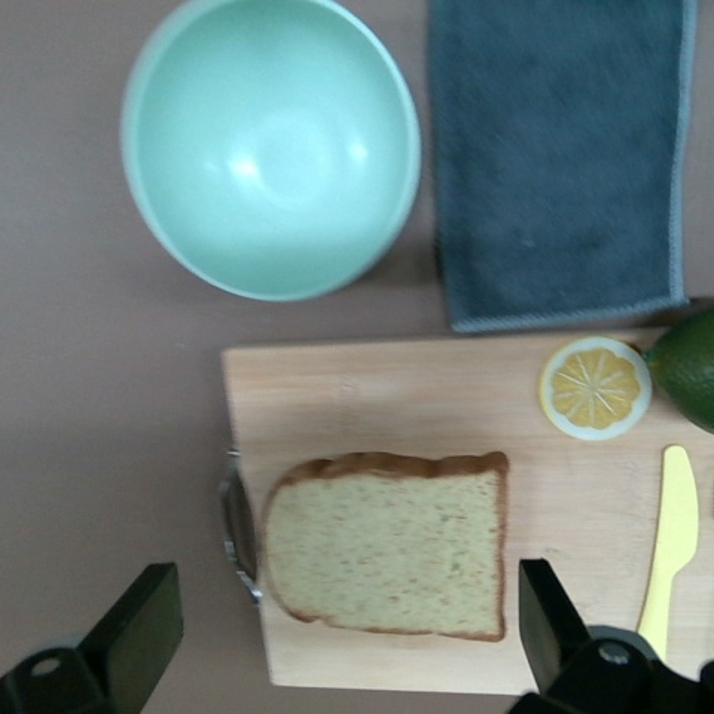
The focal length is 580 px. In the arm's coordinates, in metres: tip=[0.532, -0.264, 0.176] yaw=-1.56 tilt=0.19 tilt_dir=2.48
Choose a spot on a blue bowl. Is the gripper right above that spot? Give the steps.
Blue bowl: pixel (271, 137)
Going straight down, the gripper lands at: (402, 388)
Offset right in the picture ~ -0.066 m
Offset up in the picture ~ 0.134 m
Picture right, in the arm's axes = (cos(yaw), sin(yaw)) = (cos(-1.56), sin(-1.56)) = (0.011, -1.000)
Picture up, in the arm's axes = (-sin(yaw), cos(yaw)) = (1.000, 0.011)
Move = offset right * picture right + offset up * picture up = -0.066 * (0.011, -1.000) + 0.134 * (1.000, 0.011) = (0.133, 0.067) m
New position = tip + move = (0.532, -0.264) + (0.133, 0.067) = (0.665, -0.197) m
Length of the move = sqrt(0.133**2 + 0.067**2) = 0.149 m
Lined up (within 0.02 m)? 0.149 >= 0.02, so no
